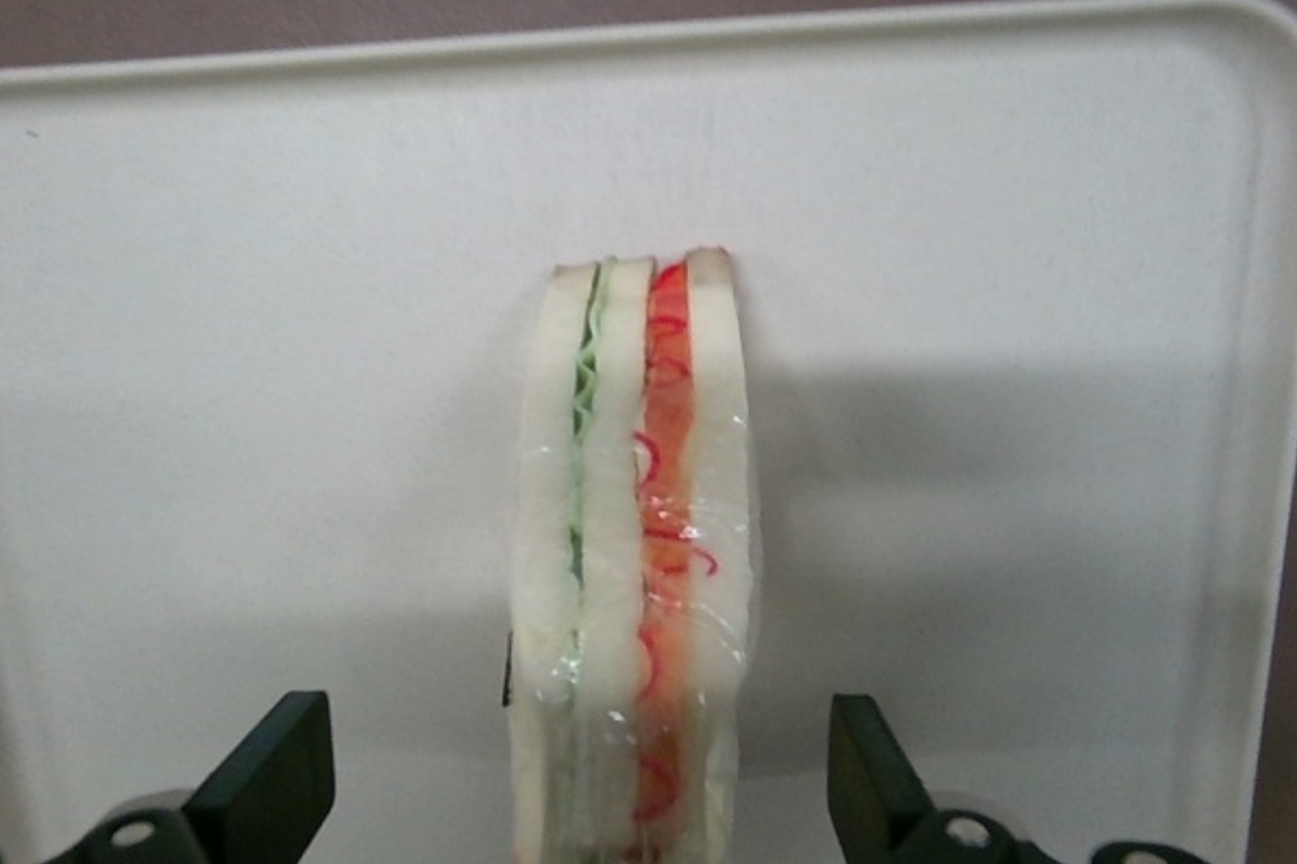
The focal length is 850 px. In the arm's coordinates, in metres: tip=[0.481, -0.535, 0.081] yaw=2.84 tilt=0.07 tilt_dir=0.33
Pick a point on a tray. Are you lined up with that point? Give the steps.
Tray: at (1023, 229)
Where the gripper would land: (587, 706)
Offset right in the image: about 0.105 m
Offset up in the image: about 0.092 m
Image right, in the arm's axes = (cos(yaw), sin(yaw)) = (cos(2.84), sin(2.84)) = (-0.955, 0.297)
Image up, in the arm's axes = (-sin(yaw), cos(yaw)) = (-0.297, -0.955)
Move = offset right * image right + offset up * image up = 0.105 * (-0.955, 0.297) + 0.092 * (-0.297, -0.955) = (-0.128, -0.057) m
Goal = tip + move = (0.481, -0.535) + (-0.128, -0.057) = (0.353, -0.592) m
Length of the move = sqrt((-0.128)^2 + (-0.057)^2) = 0.140 m
Lined up (within 0.02 m)? 0.140 >= 0.02, so no
